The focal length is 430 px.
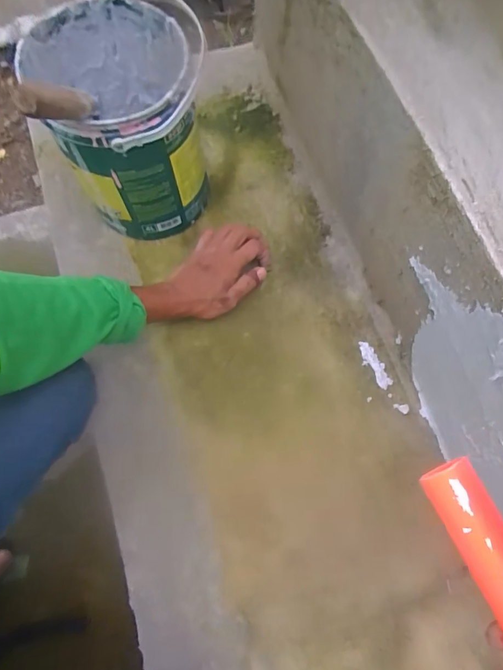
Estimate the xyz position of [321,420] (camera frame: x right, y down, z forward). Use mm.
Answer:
(88, 107, 518)

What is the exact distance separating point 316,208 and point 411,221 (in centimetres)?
22.8

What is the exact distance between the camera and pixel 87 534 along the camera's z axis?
70.9cm

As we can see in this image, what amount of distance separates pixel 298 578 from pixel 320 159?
533mm

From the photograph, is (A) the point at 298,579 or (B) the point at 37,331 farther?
(A) the point at 298,579

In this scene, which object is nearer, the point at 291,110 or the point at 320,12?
the point at 320,12

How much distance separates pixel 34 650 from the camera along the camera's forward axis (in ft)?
2.089

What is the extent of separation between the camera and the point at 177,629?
0.456 m

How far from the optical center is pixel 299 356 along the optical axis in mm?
550

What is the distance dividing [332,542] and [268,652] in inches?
5.12

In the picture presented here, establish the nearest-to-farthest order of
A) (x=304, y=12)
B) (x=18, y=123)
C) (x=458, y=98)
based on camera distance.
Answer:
1. (x=458, y=98)
2. (x=304, y=12)
3. (x=18, y=123)

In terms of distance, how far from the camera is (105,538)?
0.715m

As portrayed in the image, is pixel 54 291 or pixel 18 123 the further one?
pixel 18 123

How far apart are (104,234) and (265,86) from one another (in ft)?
1.151

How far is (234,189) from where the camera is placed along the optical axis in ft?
2.092

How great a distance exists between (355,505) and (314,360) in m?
0.183

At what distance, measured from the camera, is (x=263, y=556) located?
0.472 meters

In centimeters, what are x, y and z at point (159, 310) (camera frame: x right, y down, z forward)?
(-10.7, -2.7, 51.3)

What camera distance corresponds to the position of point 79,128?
1.399 feet

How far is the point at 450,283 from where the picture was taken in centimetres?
38.1

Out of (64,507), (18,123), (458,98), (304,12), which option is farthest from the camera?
(18,123)

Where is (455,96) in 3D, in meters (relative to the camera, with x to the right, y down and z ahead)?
(0.185, -0.215, 0.382)

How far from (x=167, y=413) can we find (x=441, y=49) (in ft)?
1.562
